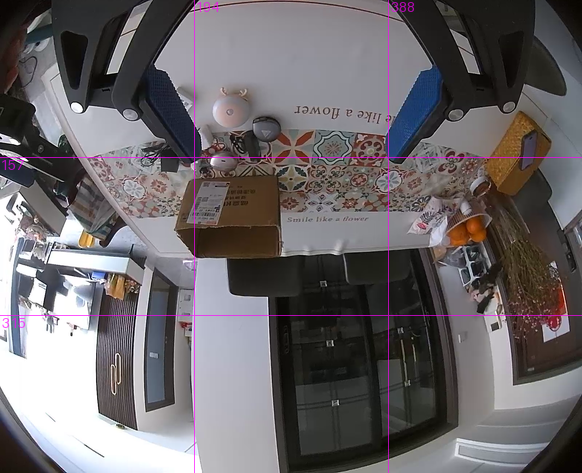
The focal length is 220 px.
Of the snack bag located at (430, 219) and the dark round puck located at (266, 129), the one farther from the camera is the snack bag.
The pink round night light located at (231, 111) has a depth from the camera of 35.8cm.
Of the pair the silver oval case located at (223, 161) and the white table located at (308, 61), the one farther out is the silver oval case.
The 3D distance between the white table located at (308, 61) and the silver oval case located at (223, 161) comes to 27.6cm.
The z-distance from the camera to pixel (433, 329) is 162.5cm.
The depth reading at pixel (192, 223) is 45.2cm.
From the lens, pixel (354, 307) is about 174.5cm away.
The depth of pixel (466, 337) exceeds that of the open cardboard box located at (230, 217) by 97.9cm.
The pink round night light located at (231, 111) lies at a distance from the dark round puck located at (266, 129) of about 8.0cm.
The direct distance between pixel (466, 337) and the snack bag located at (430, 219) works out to 176.6cm.
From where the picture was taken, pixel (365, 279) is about 99.0cm away.
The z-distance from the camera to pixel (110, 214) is 61.6cm.
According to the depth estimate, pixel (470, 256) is 167.5cm from the camera.
